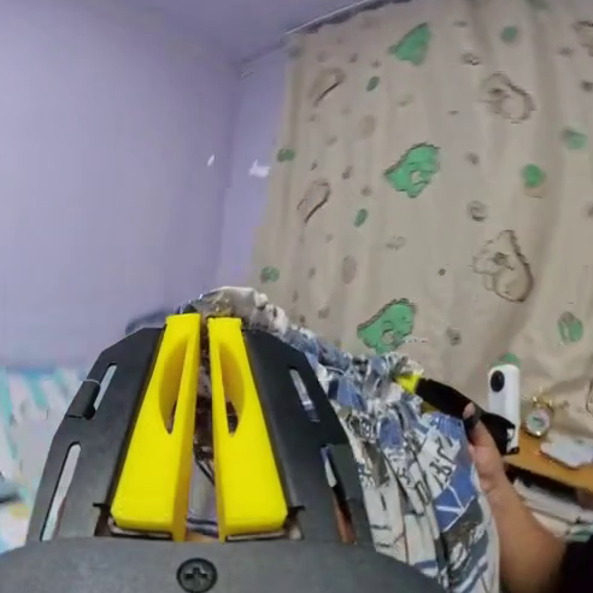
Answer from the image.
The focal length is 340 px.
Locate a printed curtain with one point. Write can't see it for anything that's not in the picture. (468, 207)
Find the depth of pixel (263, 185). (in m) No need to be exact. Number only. 2.2
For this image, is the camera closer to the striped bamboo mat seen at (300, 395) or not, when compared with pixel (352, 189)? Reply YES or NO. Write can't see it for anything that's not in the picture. can't see it
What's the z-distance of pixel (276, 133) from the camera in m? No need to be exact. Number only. 2.1
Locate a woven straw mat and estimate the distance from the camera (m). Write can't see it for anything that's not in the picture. can't see it
